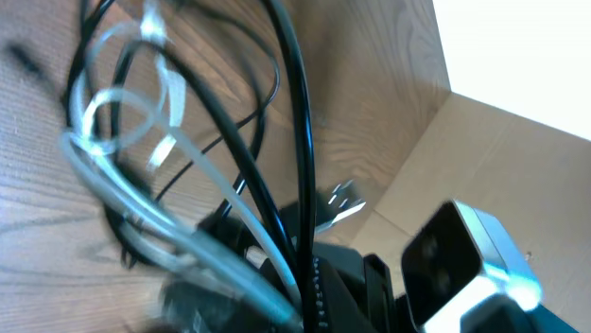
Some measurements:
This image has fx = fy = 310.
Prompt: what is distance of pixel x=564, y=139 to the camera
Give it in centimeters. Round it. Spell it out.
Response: seventy-one centimetres

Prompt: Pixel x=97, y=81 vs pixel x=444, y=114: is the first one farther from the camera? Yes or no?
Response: no

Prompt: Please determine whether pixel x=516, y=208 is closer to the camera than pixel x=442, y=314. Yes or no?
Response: no

